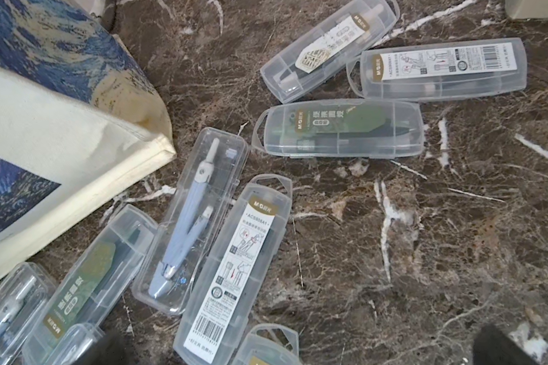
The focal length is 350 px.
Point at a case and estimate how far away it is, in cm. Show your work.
Location: (361, 22)
Opposite edges: (317, 24), (346, 63)
Size in pixels = sqrt((346 - 317)**2 + (63 - 24)**2) = 49 px
Actual size ~ 4.4 cm
Distance from the camera = focal length * actual size / size in pixels = 350 * 4.4 / 49 = 31.4 cm
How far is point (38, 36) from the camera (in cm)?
20.8
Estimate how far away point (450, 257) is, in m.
0.26
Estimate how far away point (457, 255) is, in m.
0.26
